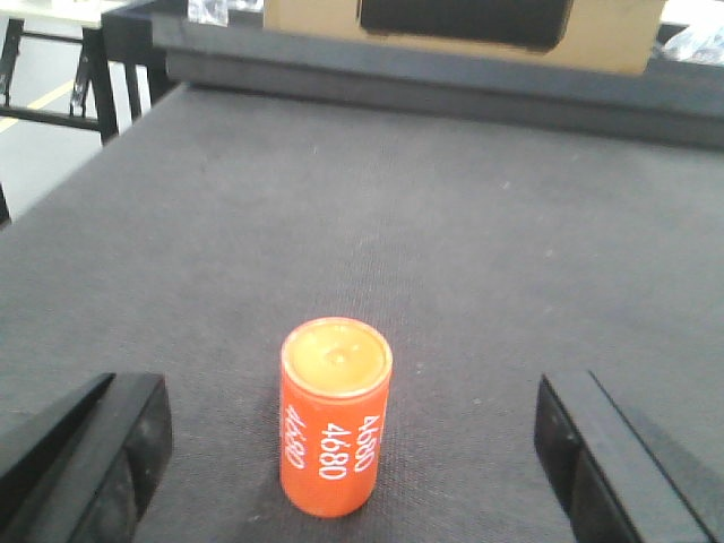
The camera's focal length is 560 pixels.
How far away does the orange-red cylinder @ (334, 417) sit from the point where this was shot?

212 millimetres.

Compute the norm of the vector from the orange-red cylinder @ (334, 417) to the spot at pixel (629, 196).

464 millimetres.

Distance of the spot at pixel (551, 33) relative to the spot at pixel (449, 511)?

571 millimetres.

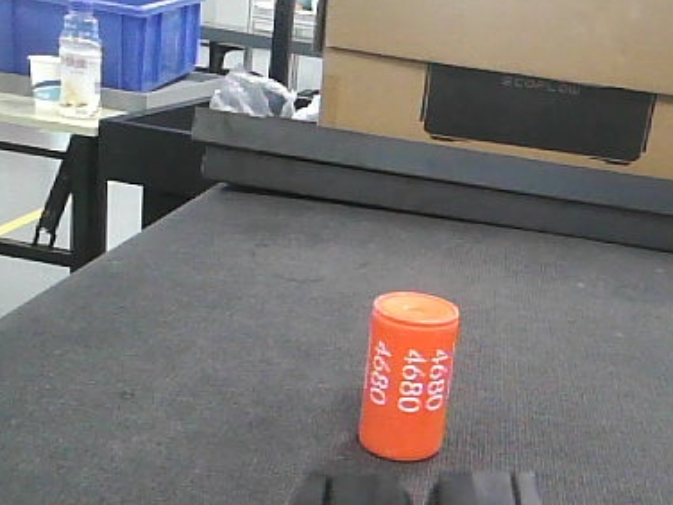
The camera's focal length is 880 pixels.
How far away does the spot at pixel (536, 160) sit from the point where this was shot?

902 millimetres.

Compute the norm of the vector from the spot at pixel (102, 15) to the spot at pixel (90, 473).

1271 millimetres.

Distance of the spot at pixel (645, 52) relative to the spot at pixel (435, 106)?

219 millimetres.

